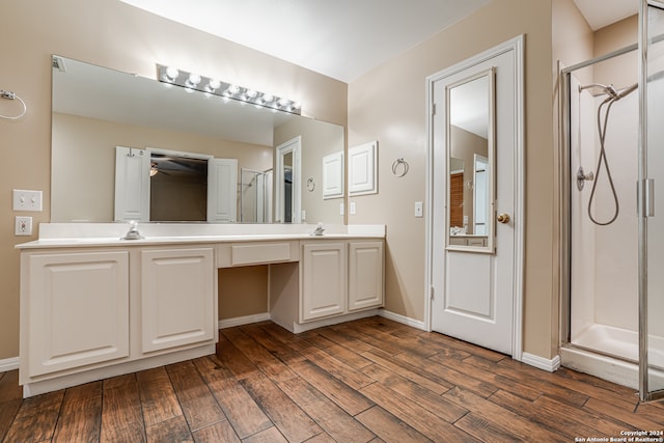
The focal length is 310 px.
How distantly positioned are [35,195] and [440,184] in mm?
2743

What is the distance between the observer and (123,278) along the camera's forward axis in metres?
1.72

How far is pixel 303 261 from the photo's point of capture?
2443mm

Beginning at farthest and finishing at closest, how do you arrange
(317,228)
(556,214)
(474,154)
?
(317,228) → (474,154) → (556,214)

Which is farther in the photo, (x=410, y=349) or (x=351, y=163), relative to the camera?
(x=351, y=163)

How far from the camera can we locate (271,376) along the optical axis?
179 centimetres

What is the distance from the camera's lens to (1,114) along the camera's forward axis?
1803 mm

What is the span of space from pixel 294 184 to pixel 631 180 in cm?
263

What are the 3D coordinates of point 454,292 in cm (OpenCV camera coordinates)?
(94, 54, 237)

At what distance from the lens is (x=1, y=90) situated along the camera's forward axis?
1.80 metres

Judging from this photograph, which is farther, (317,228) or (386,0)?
(317,228)

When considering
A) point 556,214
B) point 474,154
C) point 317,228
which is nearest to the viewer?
point 556,214

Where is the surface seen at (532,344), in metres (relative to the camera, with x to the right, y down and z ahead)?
(1.25, 0.77, 1.92)

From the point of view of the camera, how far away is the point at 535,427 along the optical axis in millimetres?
1315

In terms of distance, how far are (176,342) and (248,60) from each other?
7.59 feet

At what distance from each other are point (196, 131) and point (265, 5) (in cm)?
104

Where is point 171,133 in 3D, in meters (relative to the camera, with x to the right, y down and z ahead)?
(-1.23, -0.68, 2.36)

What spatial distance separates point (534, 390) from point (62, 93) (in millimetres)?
3274

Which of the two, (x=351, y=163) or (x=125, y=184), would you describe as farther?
(x=351, y=163)

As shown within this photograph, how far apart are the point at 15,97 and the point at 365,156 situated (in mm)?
2557

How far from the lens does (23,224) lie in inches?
72.8

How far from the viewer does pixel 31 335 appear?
1.50 metres

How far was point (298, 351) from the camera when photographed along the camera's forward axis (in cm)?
216
